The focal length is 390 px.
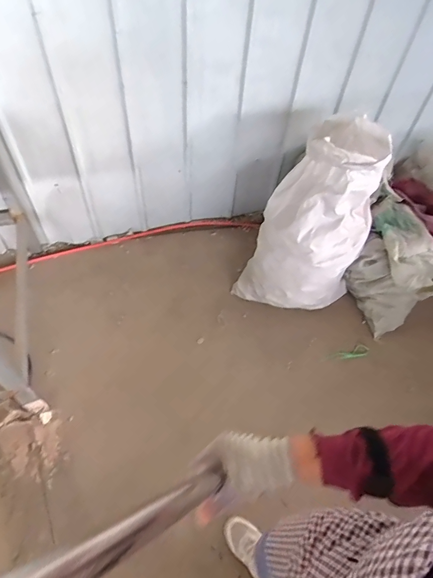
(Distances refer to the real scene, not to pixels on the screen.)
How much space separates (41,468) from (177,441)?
482mm

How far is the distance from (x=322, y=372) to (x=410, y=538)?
1.699 m

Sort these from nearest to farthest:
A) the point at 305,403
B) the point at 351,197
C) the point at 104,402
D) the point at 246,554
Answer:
the point at 246,554
the point at 351,197
the point at 104,402
the point at 305,403

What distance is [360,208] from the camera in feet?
4.918

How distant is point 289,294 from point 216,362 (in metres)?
0.501

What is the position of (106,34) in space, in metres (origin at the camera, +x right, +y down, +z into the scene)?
(-0.358, -0.830, 1.258)

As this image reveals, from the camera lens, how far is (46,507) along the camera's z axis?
129.4cm

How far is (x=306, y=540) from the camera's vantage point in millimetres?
629

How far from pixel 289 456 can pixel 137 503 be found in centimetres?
115.8

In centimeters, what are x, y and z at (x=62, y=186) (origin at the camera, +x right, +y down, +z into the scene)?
(-67.5, -45.1, 169.2)

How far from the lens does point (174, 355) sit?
178.5cm

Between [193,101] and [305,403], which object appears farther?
[305,403]

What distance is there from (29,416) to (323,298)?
50.74 inches

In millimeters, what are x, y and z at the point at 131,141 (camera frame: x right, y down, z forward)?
(-353, -615, 1609)

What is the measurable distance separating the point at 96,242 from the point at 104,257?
0.088m

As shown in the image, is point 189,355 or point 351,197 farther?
point 189,355

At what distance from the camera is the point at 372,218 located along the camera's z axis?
1665mm

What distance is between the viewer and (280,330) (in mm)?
1830

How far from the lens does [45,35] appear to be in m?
1.231

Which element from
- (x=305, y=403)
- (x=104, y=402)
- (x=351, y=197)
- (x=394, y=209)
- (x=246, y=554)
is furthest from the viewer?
(x=305, y=403)

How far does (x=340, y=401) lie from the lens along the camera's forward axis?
1977 millimetres

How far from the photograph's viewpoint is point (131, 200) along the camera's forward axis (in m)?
1.869

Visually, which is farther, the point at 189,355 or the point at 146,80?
the point at 189,355
